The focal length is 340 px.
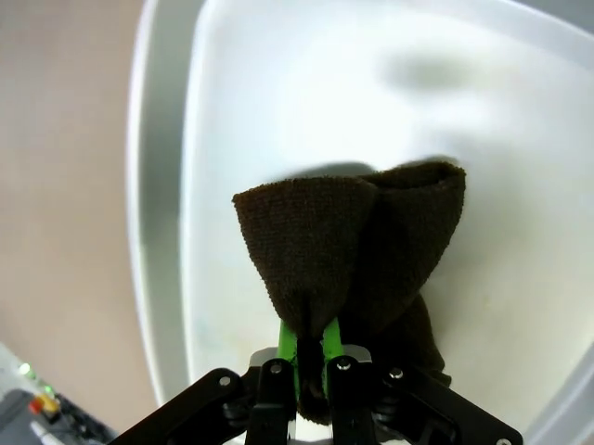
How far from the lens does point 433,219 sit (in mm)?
119

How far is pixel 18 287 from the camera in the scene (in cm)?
28.6

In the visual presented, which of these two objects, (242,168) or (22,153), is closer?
(242,168)

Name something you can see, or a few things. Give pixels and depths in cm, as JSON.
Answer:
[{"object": "cloth", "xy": [353, 241], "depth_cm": 12.1}]

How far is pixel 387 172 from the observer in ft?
0.446

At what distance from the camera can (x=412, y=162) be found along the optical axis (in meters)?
0.135

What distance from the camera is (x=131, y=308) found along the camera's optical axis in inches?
8.69

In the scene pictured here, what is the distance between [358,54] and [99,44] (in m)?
0.153

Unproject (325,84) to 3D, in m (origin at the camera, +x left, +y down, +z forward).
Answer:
(-0.012, -0.061, 0.134)

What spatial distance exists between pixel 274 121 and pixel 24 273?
0.311 metres

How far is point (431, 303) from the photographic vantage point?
6.06 inches

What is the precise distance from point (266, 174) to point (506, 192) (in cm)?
10.9

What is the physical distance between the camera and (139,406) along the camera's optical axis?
276mm

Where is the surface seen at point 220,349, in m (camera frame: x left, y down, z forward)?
(0.048, 0.075, 0.201)

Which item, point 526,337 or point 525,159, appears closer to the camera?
point 525,159

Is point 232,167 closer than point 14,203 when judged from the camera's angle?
Yes

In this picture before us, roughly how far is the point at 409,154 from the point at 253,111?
7.1 cm

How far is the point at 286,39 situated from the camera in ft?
0.430
